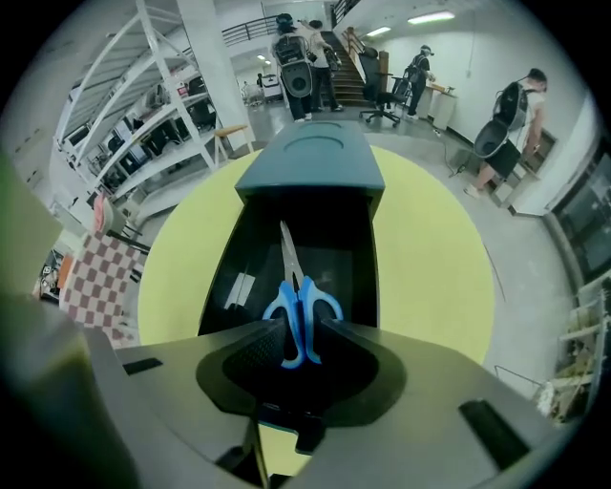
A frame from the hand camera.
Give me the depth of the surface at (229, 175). 11 inches.
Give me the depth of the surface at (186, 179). 56 inches.
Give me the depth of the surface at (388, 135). 50 inches.
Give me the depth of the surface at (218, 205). 9 inches.
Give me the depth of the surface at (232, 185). 10 inches.
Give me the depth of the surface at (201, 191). 11 inches.
